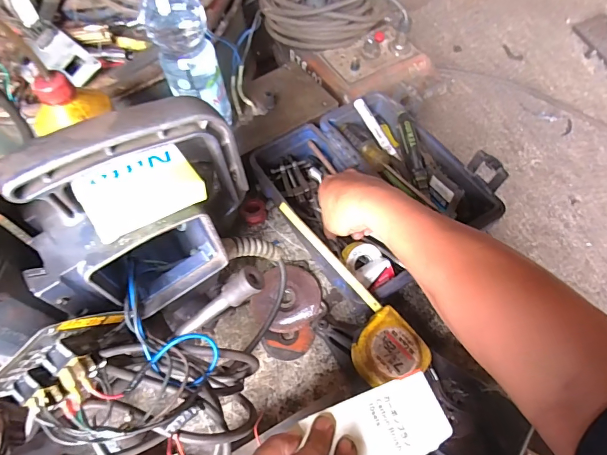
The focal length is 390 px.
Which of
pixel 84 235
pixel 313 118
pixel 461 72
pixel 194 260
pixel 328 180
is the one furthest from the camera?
pixel 461 72

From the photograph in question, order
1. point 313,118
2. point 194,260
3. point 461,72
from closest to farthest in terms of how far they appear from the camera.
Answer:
point 194,260, point 313,118, point 461,72

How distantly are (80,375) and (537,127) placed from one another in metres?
1.131

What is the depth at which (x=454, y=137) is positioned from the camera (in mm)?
1030

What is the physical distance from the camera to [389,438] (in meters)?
0.283

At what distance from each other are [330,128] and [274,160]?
95 mm

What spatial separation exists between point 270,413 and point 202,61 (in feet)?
1.404

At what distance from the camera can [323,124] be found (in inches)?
23.16

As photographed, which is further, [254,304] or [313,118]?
[313,118]

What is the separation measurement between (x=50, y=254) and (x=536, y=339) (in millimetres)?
340

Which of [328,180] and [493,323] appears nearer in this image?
[493,323]

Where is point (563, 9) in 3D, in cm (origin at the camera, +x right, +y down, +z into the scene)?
(80.6, -67.3, 123.8)

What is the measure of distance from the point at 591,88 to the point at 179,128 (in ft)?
3.967

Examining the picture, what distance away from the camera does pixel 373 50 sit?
732 mm

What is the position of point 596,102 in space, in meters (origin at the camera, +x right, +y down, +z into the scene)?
(0.775, -0.330, 1.047)

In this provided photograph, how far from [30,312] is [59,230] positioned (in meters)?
0.065

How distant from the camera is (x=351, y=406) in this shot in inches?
11.66

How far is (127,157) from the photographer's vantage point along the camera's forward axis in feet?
0.948

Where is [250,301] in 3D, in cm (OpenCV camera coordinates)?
(-7.0, 9.9, 52.2)

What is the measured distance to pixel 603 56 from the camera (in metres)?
1.112

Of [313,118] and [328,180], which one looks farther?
[313,118]

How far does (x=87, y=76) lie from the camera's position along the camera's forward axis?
579mm

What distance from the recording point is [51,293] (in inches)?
10.55
